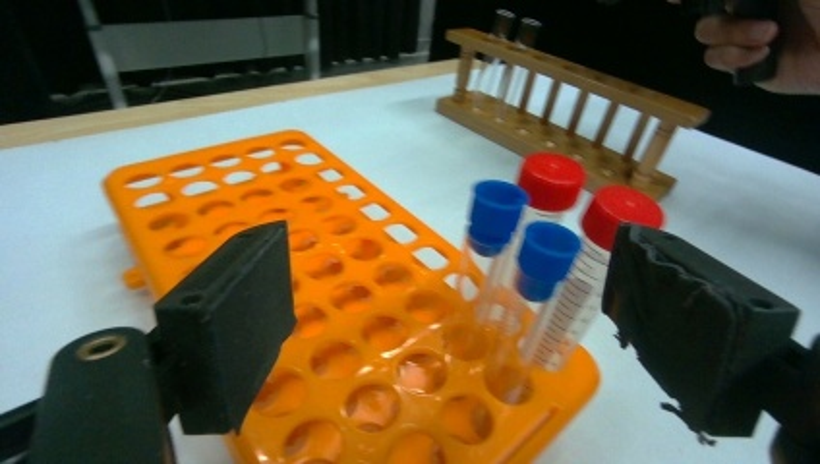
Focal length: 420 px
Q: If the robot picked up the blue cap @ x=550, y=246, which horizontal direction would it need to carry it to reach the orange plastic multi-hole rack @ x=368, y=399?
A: Left
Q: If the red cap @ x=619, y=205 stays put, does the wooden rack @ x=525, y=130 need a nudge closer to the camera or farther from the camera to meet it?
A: Closer
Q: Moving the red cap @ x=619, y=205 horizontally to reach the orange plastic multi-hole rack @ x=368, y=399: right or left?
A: Left
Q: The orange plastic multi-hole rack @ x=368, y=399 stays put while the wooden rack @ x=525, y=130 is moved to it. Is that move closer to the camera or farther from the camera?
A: Closer
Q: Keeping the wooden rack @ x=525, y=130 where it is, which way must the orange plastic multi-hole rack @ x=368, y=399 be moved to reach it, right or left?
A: Right
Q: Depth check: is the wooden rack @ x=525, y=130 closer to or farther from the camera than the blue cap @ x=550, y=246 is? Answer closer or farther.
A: Farther
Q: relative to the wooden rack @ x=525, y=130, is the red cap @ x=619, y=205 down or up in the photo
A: Down
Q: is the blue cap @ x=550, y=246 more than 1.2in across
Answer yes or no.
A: No
